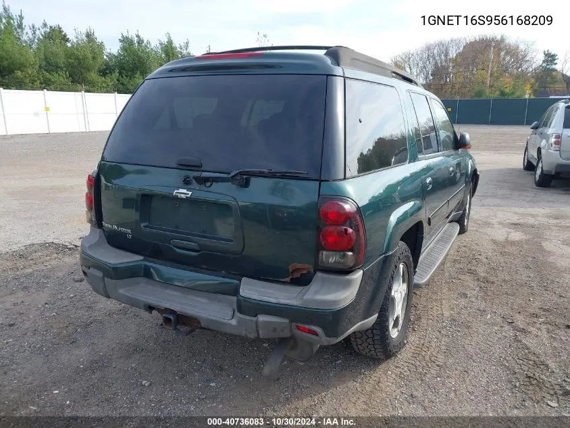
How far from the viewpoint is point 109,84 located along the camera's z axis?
42.1 meters

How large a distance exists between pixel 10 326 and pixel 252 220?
96.0 inches

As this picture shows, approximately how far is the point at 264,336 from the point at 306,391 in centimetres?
64

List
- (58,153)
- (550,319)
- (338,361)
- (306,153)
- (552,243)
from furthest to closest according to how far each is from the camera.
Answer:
(58,153)
(552,243)
(550,319)
(338,361)
(306,153)

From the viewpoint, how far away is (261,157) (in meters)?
2.49

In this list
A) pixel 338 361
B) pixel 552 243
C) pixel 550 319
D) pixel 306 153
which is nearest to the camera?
pixel 306 153

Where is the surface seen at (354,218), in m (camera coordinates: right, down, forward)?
(0.37, 0.02, 2.38)

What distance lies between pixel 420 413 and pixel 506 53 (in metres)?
66.6

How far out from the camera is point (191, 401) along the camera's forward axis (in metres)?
2.71

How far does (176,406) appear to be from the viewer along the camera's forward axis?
2.67 metres

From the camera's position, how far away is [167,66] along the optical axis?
10.2 feet

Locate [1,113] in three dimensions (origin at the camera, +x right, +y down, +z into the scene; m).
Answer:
(-16.44, -5.80, 25.78)

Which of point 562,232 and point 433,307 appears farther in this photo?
point 562,232

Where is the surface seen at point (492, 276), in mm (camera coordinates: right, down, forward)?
(2226, 666, 4767)

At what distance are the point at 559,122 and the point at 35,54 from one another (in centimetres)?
4262

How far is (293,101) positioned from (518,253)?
4242mm

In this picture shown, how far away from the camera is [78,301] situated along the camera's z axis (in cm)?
397

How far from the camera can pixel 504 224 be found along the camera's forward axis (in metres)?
6.83

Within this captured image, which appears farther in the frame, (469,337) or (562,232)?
(562,232)

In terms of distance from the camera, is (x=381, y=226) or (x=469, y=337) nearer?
(x=381, y=226)

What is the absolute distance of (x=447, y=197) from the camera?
4.41m

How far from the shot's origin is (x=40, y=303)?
3924 millimetres

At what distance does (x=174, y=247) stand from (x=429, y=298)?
2593 mm
